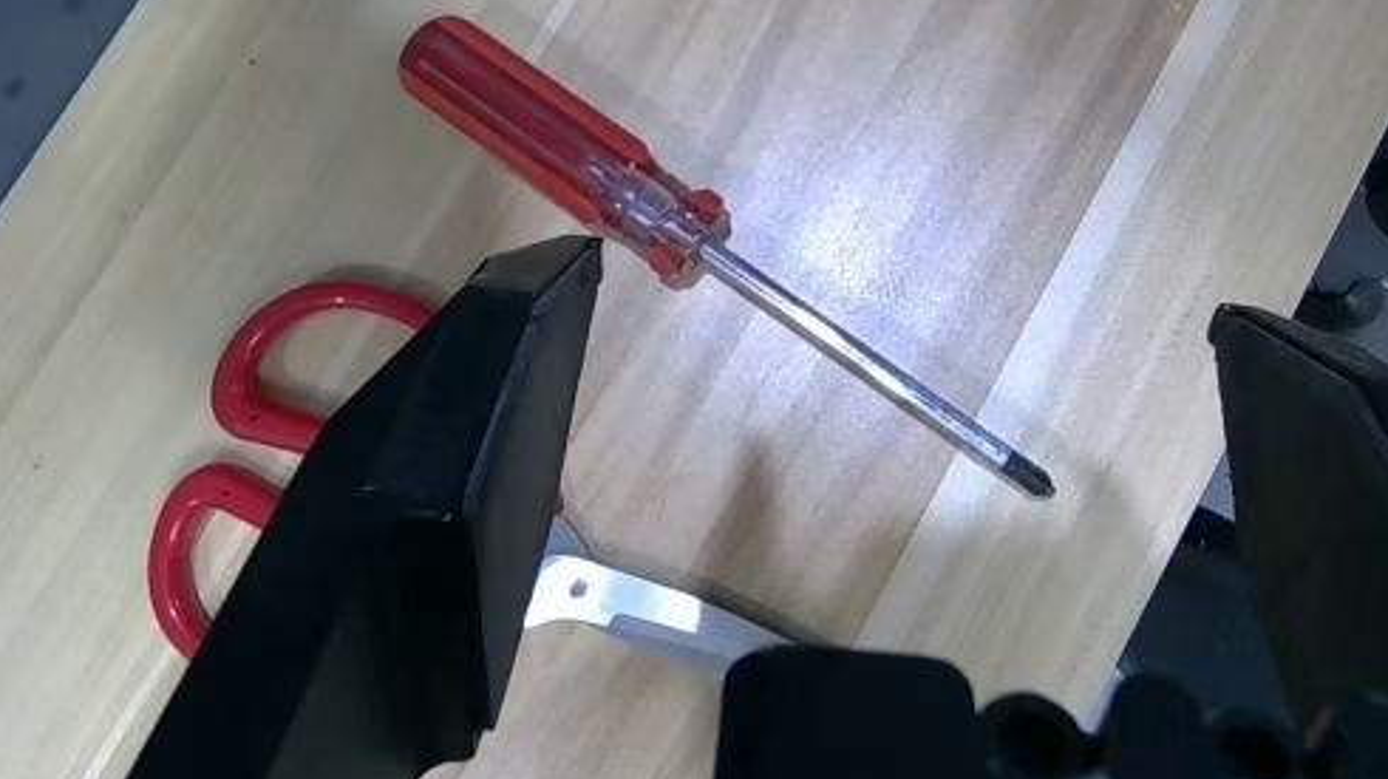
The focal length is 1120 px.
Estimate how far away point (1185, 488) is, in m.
0.244
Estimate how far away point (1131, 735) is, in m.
0.062
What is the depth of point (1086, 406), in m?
0.250
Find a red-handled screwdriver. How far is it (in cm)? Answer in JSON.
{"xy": [579, 157], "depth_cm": 26.3}
